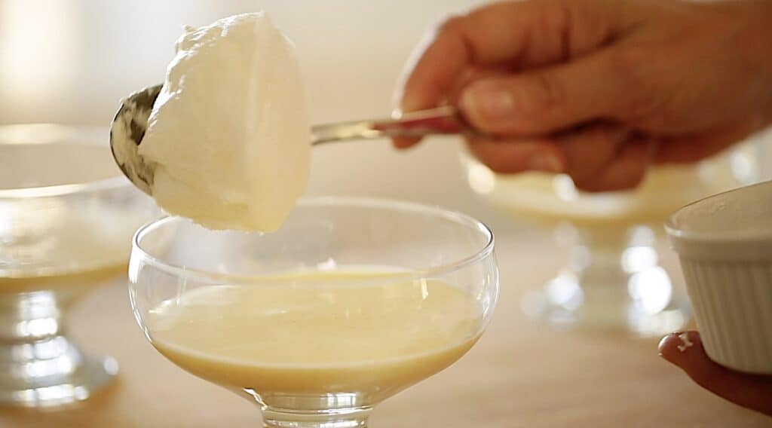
Operator: For this image, determine the depth of the clear glass bowl seen at (612, 239). Answer in m.
Robot: 0.596 metres
Operator: Please compute the straight-line distance between the clear glass bowl seen at (612, 239) and the pale yellow custard seen at (318, 334). Answer in m.
Robot: 0.243 metres
Operator: The pale yellow custard seen at (318, 334), length end to end? Answer in m.
Robot: 0.078 metres
Operator: distance camera the pale yellow custard seen at (318, 334)
Answer in m.
Robot: 0.376 metres
